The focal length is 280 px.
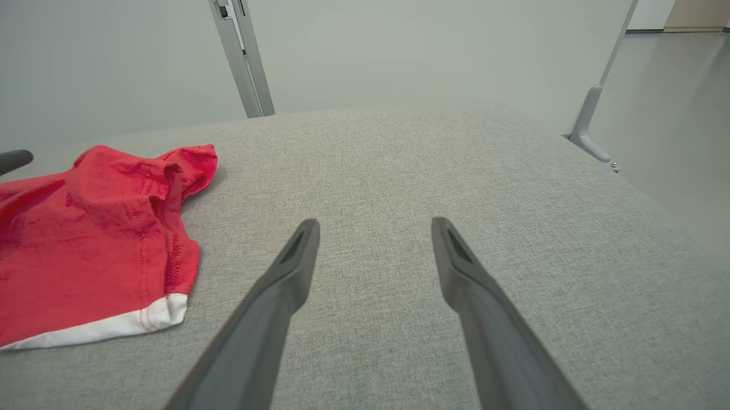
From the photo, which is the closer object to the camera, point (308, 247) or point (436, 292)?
point (308, 247)

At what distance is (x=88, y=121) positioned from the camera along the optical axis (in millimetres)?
614

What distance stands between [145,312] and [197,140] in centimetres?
24.1

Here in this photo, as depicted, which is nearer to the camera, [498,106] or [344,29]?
[498,106]

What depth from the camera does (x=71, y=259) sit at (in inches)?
7.06

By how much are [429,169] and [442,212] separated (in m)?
0.062

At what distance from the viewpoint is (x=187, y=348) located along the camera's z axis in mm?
158

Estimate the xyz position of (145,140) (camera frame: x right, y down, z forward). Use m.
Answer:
(-0.281, -0.082, 0.355)

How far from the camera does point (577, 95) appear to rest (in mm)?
791

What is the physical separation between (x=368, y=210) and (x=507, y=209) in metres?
0.117

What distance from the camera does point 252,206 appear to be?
0.242 meters

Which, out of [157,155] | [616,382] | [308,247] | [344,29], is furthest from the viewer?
[344,29]

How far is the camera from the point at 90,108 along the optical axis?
0.598 m

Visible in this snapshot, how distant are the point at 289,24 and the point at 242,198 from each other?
1.602 feet

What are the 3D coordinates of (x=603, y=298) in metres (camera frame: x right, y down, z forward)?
(0.154, 0.061, 0.174)

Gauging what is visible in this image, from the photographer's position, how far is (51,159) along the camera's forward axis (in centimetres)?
33.5

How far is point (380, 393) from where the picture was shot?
0.464 ft

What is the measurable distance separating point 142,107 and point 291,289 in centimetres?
75.8

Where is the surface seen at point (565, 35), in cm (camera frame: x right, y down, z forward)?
(50.1, -41.7, 67.0)

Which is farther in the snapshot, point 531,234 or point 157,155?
point 157,155

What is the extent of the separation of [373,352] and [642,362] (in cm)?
15.0

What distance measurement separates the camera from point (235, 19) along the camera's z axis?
0.552m

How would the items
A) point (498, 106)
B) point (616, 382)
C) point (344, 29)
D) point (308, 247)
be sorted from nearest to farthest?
point (308, 247) < point (616, 382) < point (498, 106) < point (344, 29)
